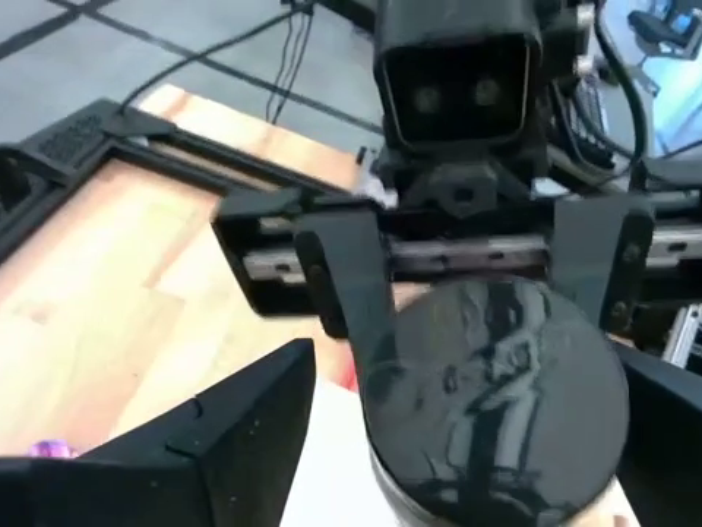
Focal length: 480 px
In this image, the depth of the black cap at <496, 382> is roughly 3 in.
The depth of pixel <242, 365> is 18 in.
The distance from the camera to pixel <185, 193> is 23 in.
Ranking pixel <579, 173> and pixel <385, 375> by depth, the farther comes out as pixel <579, 173>.
The camera is separated from pixel <221, 297> by 20 in.
